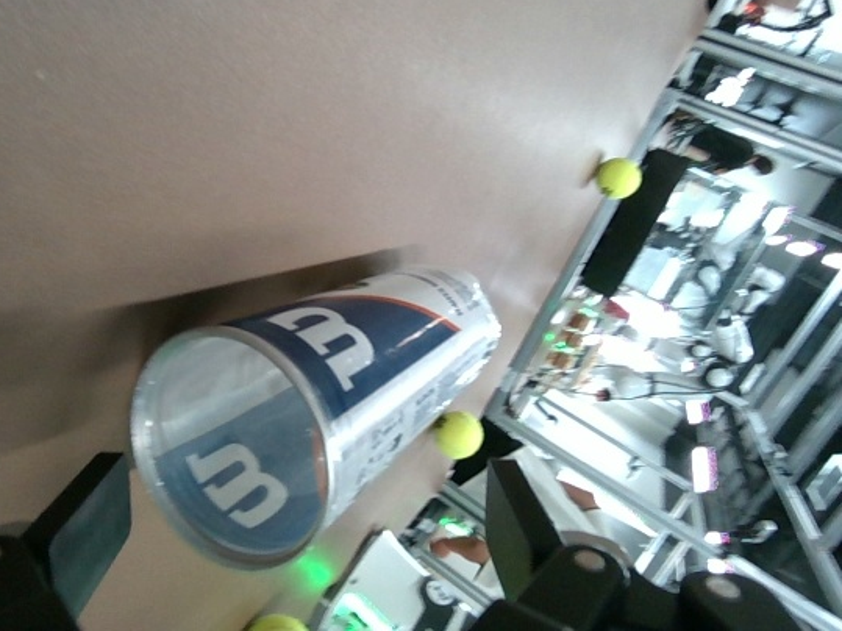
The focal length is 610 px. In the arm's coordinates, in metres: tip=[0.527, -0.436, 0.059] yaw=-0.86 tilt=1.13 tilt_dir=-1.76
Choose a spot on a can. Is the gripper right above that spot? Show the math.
Can: pixel (271, 413)
Where the gripper would land: (156, 375)
Offset right in the picture ≈ 0.016 m
Offset up in the picture ≈ -0.014 m
Picture right, in the arm's axes = (cos(yaw), sin(yaw)) = (cos(-0.86), sin(-0.86)) = (0.652, -0.758)
Picture up, in the arm's axes = (-sin(yaw), cos(yaw)) = (0.758, 0.652)
Move = offset right · picture right + offset up · picture up = 0.016 · (0.652, -0.758) + (-0.014) · (0.758, 0.652) = (0.000, -0.021) m
Target = tip + move = (0.527, -0.436) + (0.000, -0.021) = (0.527, -0.457) m
Distance to move = √(0.000² + (-0.021)²) = 0.021 m
Lined up (within 0.02 m)? 0.021 ≥ 0.02, so no
